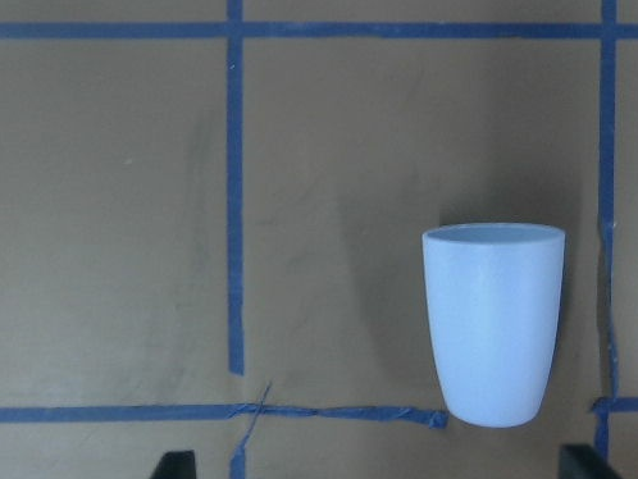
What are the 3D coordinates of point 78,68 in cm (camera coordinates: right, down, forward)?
(-14.8, -10.5, 37.0)

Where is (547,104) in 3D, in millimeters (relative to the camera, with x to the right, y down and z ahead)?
(145, -86, 375)

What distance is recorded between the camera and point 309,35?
1.217 ft

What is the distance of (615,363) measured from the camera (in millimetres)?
383

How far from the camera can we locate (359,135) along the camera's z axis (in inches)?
14.72

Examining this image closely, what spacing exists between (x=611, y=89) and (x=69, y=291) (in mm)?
365

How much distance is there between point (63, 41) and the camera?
369 millimetres

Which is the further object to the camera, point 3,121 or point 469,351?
point 3,121

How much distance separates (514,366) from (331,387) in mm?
118

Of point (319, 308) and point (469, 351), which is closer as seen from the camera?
point (469, 351)

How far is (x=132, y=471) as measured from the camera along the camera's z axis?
381 mm

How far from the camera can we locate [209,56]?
37.1cm

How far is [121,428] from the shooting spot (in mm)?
380

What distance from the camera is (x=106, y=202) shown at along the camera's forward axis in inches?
14.71

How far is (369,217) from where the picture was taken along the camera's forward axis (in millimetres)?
376

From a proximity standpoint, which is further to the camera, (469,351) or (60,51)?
(60,51)

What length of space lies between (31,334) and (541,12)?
37.9cm

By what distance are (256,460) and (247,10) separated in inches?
11.18

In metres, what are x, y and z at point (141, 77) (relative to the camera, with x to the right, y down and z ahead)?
(-0.110, -0.100, 0.371)

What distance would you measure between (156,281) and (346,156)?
143 mm

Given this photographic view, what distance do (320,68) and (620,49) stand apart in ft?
0.62
